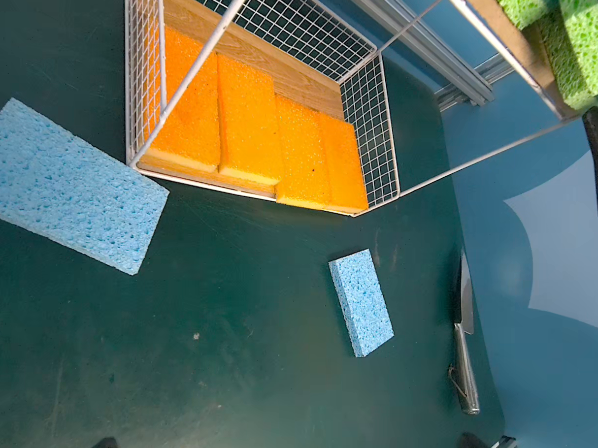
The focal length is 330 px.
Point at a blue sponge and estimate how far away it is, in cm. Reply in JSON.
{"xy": [36, 177], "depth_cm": 22.7}
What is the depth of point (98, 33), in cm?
28.6
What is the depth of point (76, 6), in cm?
27.8
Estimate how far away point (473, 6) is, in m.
0.163
